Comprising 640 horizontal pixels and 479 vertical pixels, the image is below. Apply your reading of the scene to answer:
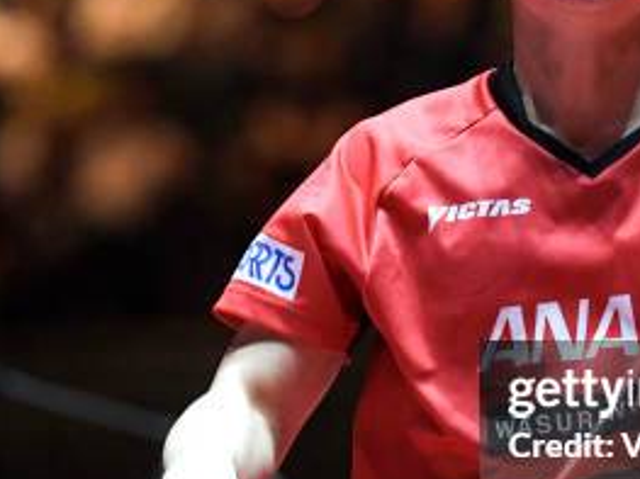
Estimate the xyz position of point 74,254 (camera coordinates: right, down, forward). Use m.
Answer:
(-0.83, 0.05, 17.72)

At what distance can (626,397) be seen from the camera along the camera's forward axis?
212 inches

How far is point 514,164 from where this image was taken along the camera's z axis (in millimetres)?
5562

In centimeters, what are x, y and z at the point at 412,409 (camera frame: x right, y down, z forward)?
(10, 18, 549)

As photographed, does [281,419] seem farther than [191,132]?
No

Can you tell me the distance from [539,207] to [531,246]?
0.07 metres

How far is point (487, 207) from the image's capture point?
18.0 ft

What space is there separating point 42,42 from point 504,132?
13183 millimetres

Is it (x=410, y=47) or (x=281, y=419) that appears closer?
(x=281, y=419)

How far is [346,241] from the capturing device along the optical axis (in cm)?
559

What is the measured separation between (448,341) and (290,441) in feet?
1.25

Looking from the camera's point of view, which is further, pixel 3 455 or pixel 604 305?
pixel 3 455

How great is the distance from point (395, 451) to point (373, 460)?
47mm

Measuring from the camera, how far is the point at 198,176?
17.4m

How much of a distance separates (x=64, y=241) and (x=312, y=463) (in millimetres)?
2691

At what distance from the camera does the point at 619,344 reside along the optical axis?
5.38 metres

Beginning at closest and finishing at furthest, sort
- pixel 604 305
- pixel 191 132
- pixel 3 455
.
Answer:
pixel 604 305 → pixel 3 455 → pixel 191 132

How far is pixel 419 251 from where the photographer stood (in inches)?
217

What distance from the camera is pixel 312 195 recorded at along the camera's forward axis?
568cm

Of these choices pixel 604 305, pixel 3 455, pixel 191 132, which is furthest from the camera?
pixel 191 132

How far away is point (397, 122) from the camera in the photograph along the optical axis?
19.0ft

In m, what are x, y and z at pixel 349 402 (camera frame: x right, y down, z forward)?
(0.08, 0.47, 15.18)

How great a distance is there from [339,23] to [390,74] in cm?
75
